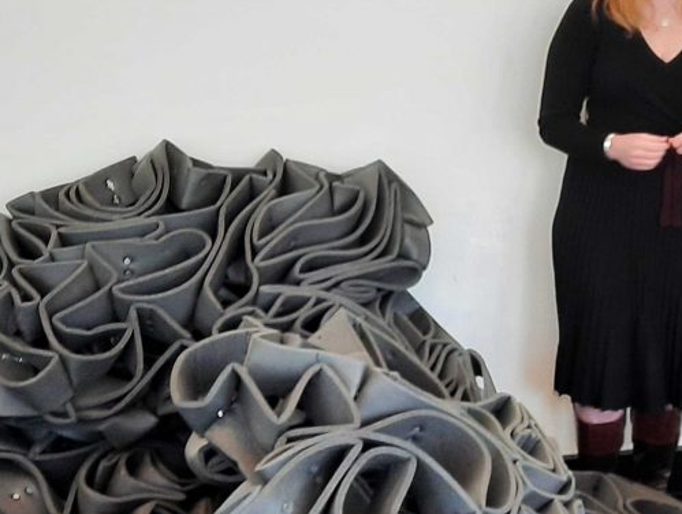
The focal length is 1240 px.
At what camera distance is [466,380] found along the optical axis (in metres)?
2.51

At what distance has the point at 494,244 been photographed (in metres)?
3.22

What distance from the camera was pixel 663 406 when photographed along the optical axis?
295cm

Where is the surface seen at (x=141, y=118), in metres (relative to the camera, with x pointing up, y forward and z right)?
(0.33, 3.13, -0.47)

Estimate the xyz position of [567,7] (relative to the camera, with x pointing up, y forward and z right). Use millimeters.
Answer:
(598, 3001, 548)

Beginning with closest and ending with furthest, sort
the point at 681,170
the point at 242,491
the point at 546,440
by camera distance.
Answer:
the point at 242,491 → the point at 546,440 → the point at 681,170

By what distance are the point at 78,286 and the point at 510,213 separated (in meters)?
1.16

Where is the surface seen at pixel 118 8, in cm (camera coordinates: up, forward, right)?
(57, 306, -51)

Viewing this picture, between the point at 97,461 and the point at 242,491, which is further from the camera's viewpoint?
the point at 97,461

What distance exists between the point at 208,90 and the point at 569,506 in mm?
1491

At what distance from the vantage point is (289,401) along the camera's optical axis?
178 centimetres

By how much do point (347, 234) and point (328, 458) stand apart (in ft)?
3.72

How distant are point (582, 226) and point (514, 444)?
104 centimetres

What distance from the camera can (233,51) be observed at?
3092 millimetres

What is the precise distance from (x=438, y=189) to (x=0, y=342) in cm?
121

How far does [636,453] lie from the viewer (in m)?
3.14

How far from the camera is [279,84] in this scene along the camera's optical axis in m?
3.11

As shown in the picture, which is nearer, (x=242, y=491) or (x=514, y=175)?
(x=242, y=491)

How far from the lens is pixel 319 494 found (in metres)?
1.68

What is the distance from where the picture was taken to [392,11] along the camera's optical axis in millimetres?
3065

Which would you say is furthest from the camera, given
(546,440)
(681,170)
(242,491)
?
(681,170)

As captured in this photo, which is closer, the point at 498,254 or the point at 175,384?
the point at 175,384

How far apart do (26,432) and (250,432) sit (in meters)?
0.75
